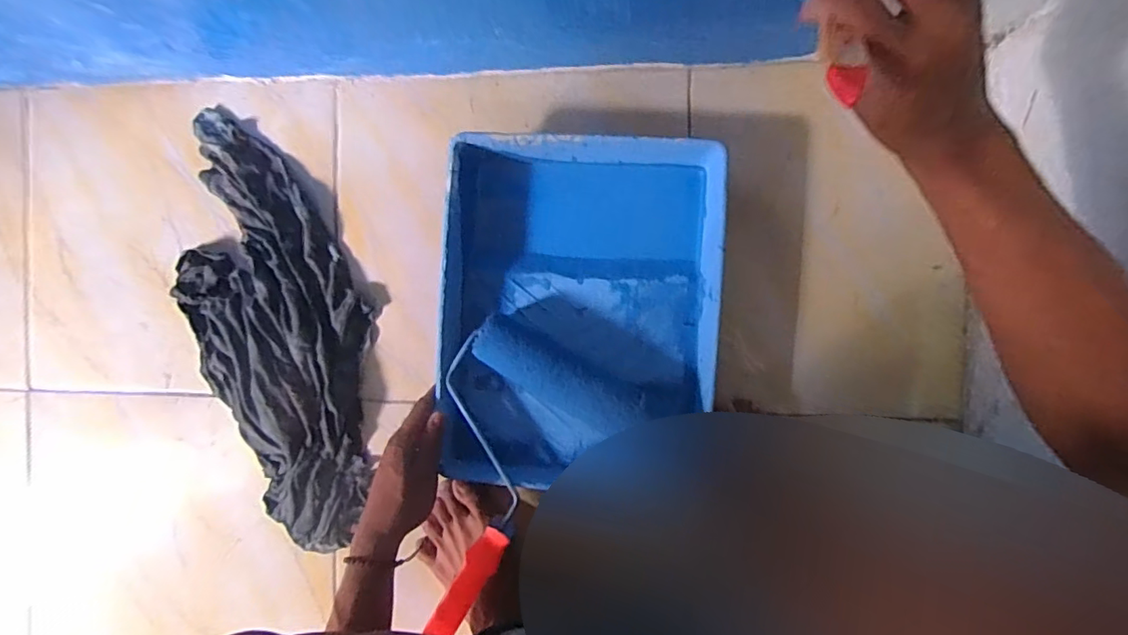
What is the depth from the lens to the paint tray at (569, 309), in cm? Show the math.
Edges: (545, 134), (545, 489)
Physical span across the line of sight ≈ 36.4 cm
Span in pixels = 489 − 134 = 355 px
Focal length ≈ 540 px
Distance from the camera = focal length × physical span / span in pixels = 540 × 36.4 / 355 = 55.4 cm
